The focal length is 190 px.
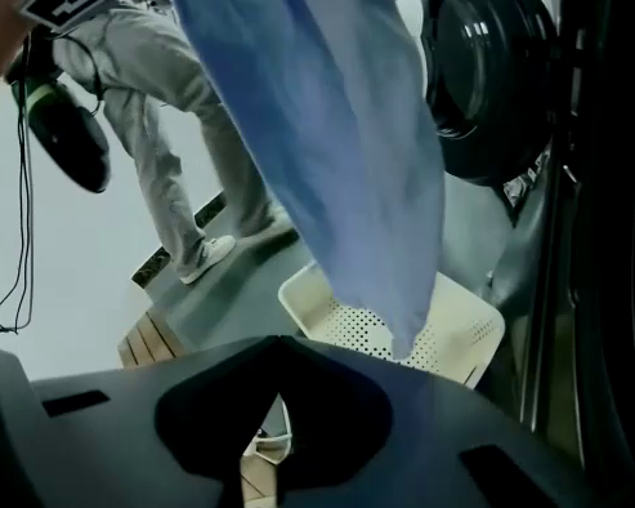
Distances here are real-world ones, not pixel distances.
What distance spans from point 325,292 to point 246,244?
0.453 meters

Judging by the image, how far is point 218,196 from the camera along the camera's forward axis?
1.016 m

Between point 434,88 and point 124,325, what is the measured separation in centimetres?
138.5

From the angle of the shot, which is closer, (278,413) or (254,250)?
(278,413)

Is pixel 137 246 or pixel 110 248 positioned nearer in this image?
pixel 110 248

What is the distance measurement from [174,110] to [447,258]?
1.306m

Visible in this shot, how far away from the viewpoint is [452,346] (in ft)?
1.222

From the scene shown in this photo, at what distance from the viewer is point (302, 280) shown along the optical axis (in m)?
0.429

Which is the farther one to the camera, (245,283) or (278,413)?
(245,283)

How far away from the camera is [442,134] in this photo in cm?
35.2

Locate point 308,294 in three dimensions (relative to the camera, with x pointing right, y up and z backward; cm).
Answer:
(-2.0, -9.7, -46.0)

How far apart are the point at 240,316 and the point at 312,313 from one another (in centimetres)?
23.8

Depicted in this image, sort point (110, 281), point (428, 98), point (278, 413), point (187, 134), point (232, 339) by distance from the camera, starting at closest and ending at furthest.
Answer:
point (428, 98) → point (278, 413) → point (232, 339) → point (110, 281) → point (187, 134)

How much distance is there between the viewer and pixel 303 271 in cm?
42.6

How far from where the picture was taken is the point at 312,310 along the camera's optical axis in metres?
0.492

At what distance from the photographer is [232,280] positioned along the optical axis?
66.3 cm

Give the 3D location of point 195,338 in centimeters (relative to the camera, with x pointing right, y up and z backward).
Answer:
(-38.9, -28.4, -53.2)

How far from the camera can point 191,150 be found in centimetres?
80.8

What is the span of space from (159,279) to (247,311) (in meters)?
0.597

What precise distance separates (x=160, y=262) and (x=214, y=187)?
1.708ft

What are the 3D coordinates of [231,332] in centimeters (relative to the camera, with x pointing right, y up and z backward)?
(-25.3, -23.9, -52.9)

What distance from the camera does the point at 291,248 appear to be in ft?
2.323

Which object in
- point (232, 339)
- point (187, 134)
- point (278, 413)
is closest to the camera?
point (278, 413)
